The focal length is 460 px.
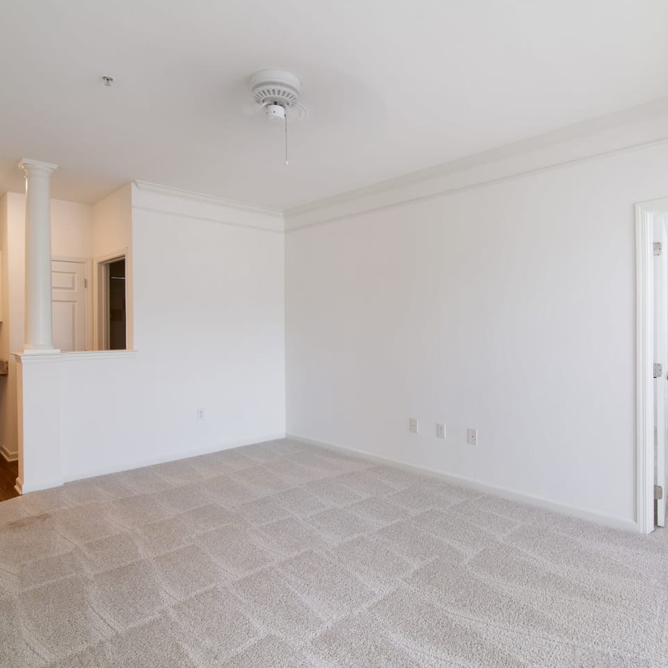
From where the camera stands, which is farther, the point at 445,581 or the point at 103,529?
the point at 103,529

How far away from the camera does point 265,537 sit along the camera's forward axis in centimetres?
286

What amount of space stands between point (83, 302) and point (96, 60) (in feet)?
11.1

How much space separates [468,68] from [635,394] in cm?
217

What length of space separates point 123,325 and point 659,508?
16.9ft

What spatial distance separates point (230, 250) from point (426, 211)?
2166 mm

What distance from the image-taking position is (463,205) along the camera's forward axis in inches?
147

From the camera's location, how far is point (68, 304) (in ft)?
16.4

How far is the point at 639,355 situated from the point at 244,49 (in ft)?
9.24

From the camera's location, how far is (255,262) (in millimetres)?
5210

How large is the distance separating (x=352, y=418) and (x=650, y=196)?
3.07 metres

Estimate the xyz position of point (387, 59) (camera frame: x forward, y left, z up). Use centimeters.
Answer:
(229, -26, 135)

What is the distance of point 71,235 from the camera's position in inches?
196

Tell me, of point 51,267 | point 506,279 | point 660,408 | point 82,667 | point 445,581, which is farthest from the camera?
point 51,267

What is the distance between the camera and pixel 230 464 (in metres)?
4.38

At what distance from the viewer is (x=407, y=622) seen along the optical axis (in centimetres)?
203

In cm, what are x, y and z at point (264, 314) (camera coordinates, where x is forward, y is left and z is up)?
(531, 79, 22)

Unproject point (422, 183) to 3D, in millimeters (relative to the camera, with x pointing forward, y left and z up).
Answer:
(4016, -769, 1304)

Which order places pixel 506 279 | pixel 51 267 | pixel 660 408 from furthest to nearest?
pixel 51 267 → pixel 506 279 → pixel 660 408

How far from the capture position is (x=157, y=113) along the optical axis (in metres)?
2.85

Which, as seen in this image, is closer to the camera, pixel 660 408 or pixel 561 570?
pixel 561 570

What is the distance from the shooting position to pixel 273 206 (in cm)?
515

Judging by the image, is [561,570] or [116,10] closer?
[116,10]
